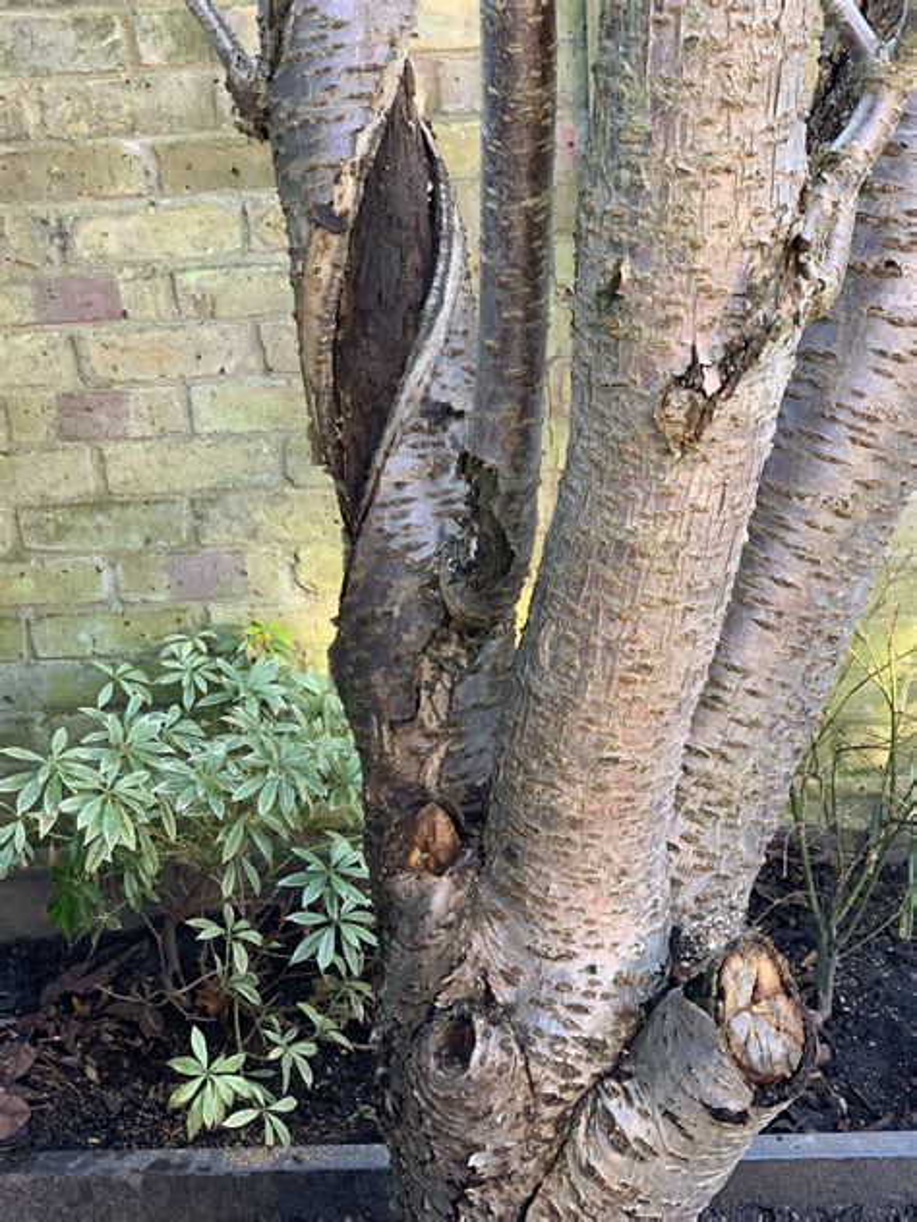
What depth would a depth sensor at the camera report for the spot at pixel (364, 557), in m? 1.52 meters
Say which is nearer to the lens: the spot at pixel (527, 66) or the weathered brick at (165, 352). the spot at pixel (527, 66)
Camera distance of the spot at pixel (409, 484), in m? 1.51 meters
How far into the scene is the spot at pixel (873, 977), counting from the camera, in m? 2.37 meters
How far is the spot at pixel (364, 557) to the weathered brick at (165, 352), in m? 0.90 meters
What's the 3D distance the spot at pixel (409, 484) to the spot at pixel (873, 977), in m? 1.16 meters
